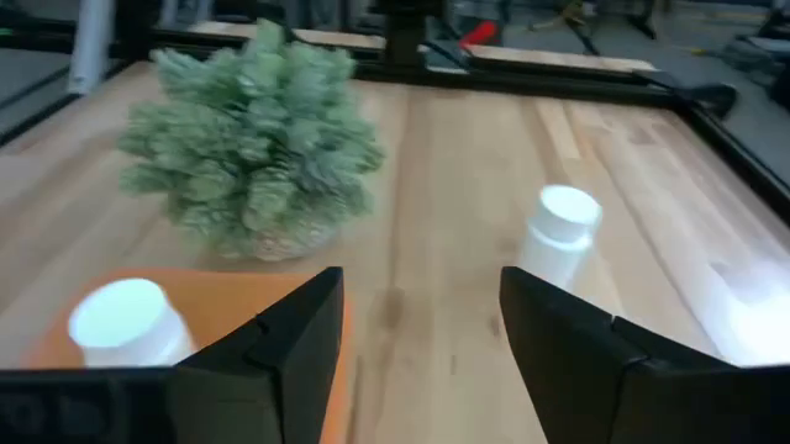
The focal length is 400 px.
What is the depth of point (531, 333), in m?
0.089
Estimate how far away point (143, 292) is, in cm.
17.7
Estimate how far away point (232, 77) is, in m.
0.215
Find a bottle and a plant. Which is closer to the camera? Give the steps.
Bottle: pixel (563, 222), depth ≈ 24.4 cm
Plant: pixel (256, 148), depth ≈ 20.6 cm
Comparison: 20.6 < 24.4
Closer to the camera: plant
